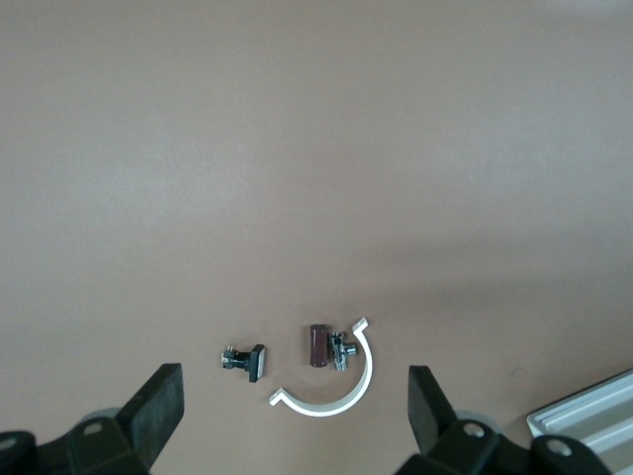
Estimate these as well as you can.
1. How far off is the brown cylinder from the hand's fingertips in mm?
430
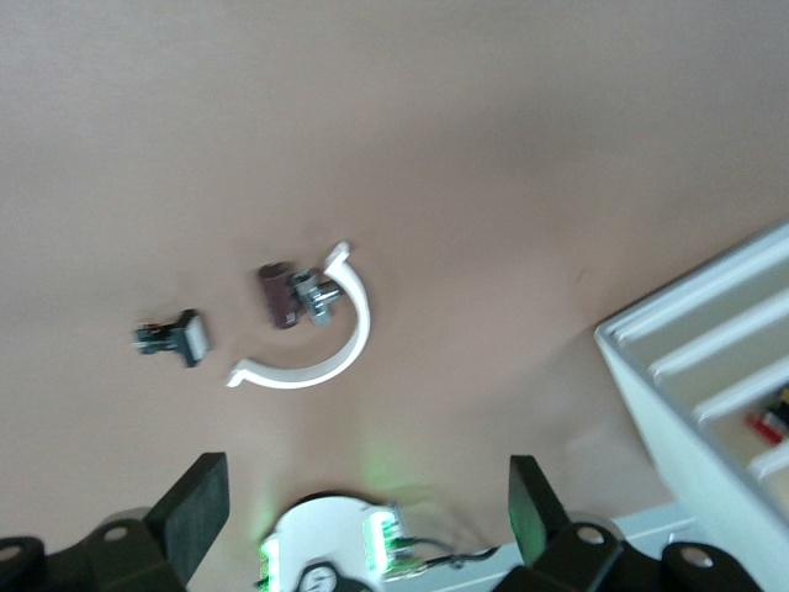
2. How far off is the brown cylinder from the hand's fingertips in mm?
320
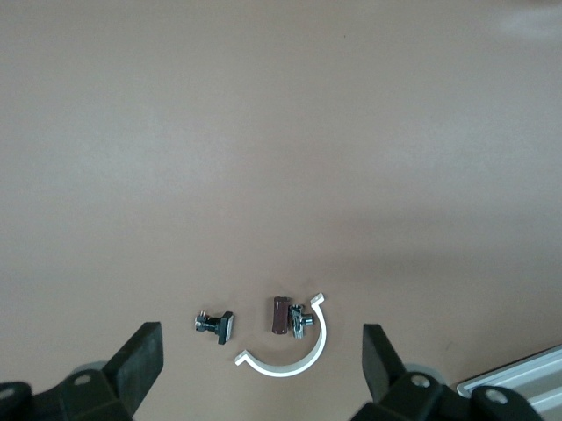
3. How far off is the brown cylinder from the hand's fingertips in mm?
444
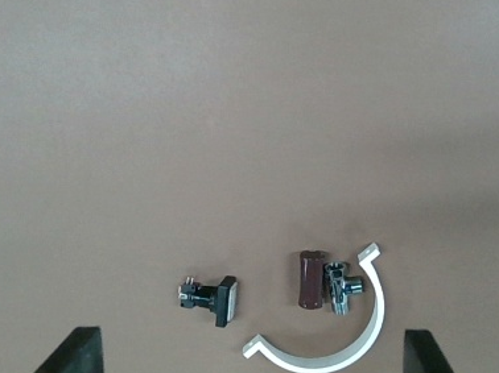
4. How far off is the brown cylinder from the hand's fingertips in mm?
409
